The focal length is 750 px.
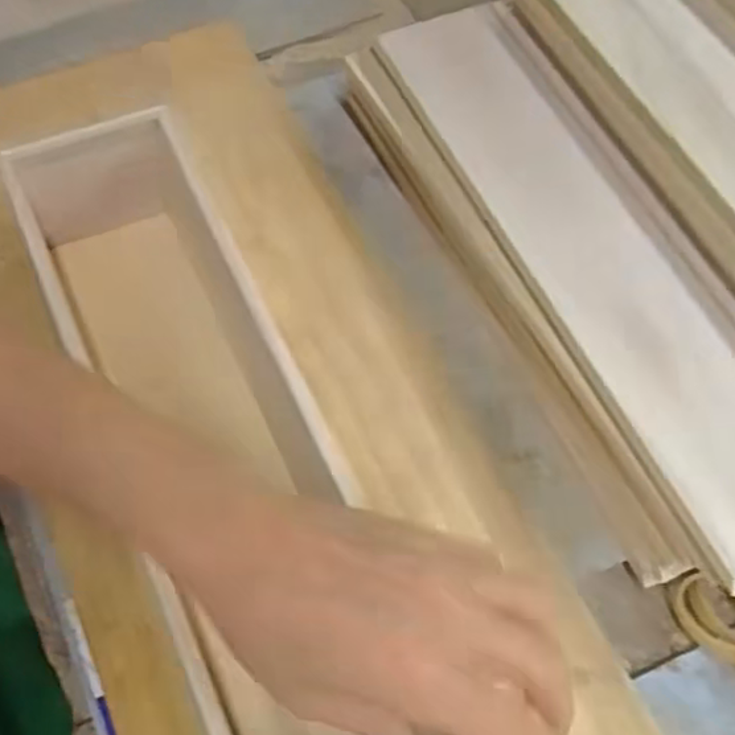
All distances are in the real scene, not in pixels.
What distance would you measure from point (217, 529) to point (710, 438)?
295mm

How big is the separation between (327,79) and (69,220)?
242 millimetres

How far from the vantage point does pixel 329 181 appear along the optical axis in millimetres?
550

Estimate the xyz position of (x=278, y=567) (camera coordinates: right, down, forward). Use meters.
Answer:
(-0.032, 0.066, 0.244)

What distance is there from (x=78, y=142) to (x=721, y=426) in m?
0.377

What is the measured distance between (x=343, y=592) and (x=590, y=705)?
0.227 m

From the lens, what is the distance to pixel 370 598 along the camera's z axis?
0.248 metres

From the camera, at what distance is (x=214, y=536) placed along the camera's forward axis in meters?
0.245

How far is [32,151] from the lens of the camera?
1.254ft

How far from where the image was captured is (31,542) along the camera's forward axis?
39.1cm

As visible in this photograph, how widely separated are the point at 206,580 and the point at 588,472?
0.925 ft

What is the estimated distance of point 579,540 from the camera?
0.450 m

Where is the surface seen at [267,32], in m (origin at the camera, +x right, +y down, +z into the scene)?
(-0.085, -0.265, 0.589)

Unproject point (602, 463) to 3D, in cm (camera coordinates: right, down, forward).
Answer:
(12.7, 5.6, 46.7)

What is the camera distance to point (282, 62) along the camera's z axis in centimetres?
59.3

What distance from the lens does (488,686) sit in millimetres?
253

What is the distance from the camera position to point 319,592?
0.244 m

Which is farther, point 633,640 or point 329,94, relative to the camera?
point 329,94

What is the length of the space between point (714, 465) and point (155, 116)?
35.1cm
